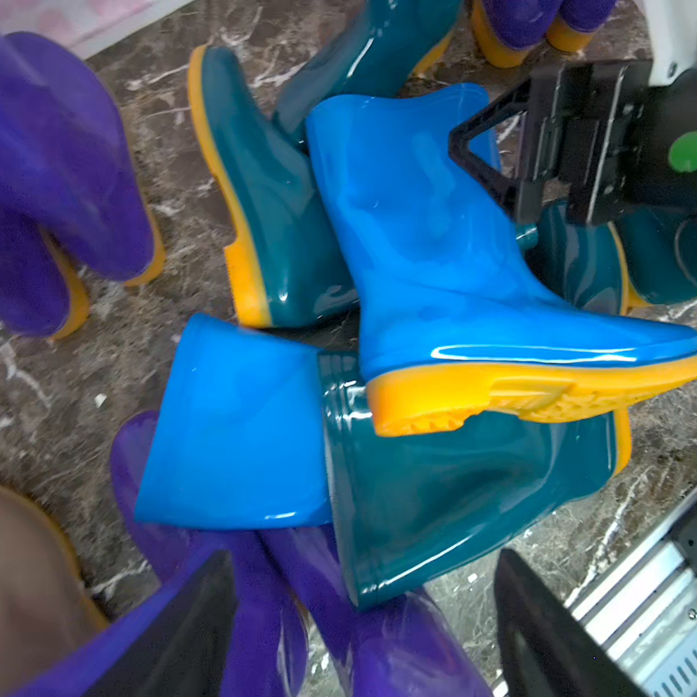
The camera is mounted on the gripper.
Input: Tell me the distance from the viewpoint to the teal boot at pixel <392, 42>. Answer in mm. Return JSON.
Output: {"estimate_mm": 347}
Input: Any idea how wide the bright blue rain boot at pixel <233, 473> is? Answer in mm. Return JSON.
Output: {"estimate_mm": 125}
